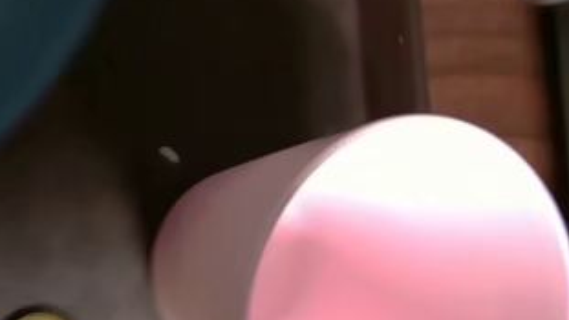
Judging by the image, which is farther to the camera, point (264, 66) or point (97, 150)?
point (264, 66)

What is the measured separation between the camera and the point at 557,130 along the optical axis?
264 millimetres

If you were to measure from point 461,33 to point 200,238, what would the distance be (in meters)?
0.152

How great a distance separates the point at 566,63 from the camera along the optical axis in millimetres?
252

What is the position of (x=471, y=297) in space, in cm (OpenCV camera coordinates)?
(4.1, 3.1, 14.2)

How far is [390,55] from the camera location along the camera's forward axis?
0.711 feet

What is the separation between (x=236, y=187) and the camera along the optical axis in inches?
5.26

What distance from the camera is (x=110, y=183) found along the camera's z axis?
0.167m

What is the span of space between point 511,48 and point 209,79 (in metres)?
0.132

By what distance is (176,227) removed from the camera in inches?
6.16

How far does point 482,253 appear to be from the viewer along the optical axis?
0.139 metres

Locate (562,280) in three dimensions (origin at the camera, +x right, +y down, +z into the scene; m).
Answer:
(0.055, 0.024, 0.130)

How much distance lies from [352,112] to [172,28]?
69 mm

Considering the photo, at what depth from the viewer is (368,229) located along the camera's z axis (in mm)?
166

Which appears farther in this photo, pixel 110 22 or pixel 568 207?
pixel 568 207

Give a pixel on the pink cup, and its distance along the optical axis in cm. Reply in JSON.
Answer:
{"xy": [394, 297], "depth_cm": 15.8}

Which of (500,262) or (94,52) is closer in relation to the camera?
(500,262)
